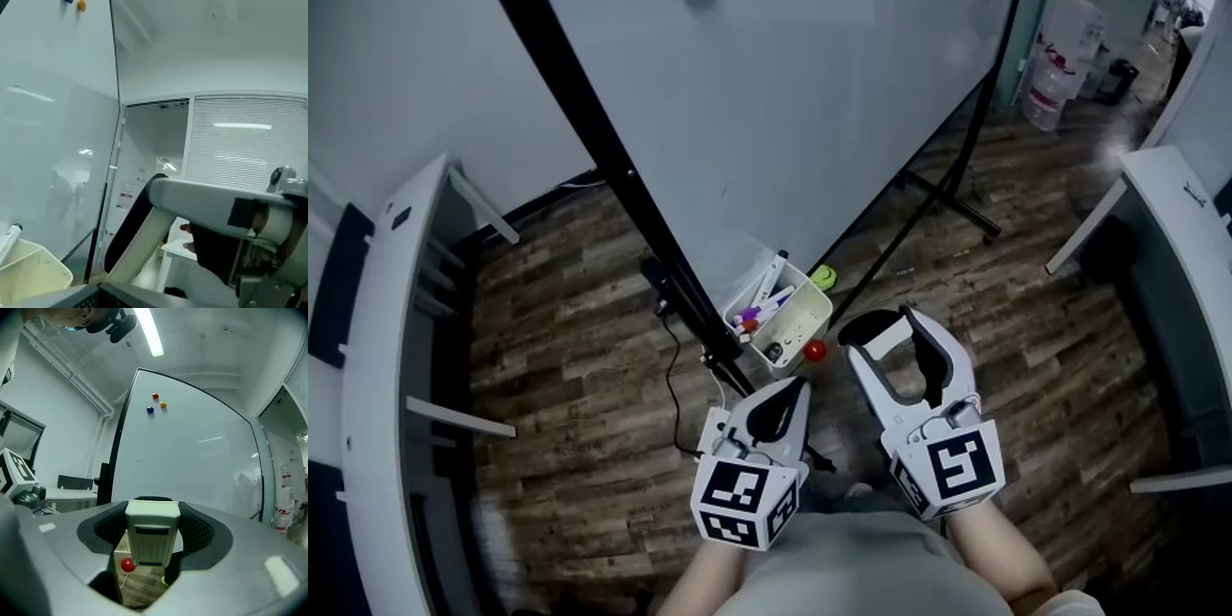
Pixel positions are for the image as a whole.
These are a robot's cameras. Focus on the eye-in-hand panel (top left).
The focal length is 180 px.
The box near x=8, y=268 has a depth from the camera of 10.0 centimeters.
